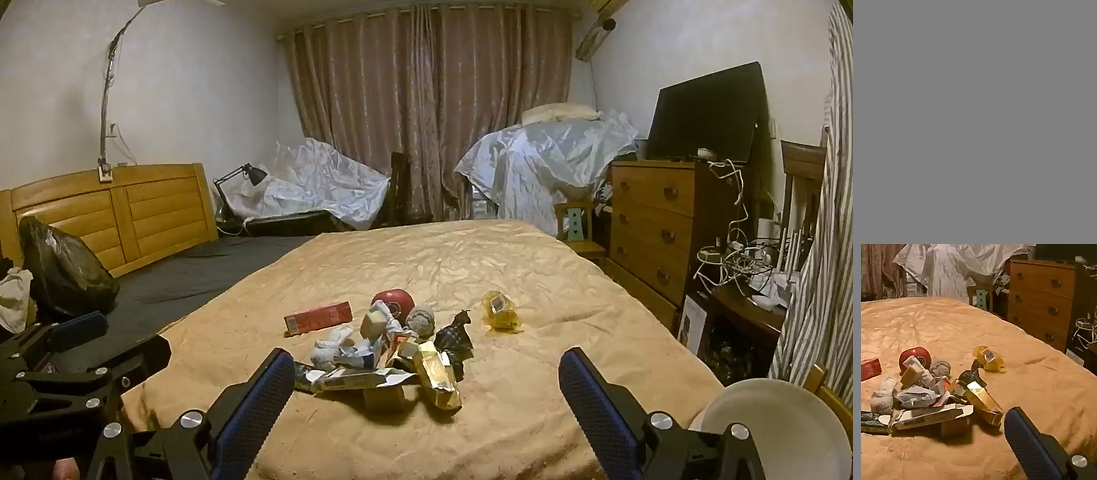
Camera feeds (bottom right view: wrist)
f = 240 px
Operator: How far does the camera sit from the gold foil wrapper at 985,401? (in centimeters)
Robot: It's roughly 41.2 centimeters from the lens.
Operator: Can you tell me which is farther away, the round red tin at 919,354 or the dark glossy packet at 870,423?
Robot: The round red tin is the more distant one.
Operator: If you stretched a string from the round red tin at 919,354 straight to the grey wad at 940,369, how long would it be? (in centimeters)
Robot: About 6.2 centimeters, straight-line.
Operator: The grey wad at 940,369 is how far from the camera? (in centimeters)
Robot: Roughly 55.0 centimeters.
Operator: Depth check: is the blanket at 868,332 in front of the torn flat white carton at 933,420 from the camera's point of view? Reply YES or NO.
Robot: NO
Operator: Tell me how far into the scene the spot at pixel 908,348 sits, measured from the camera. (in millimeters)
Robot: 753 millimeters from the camera.
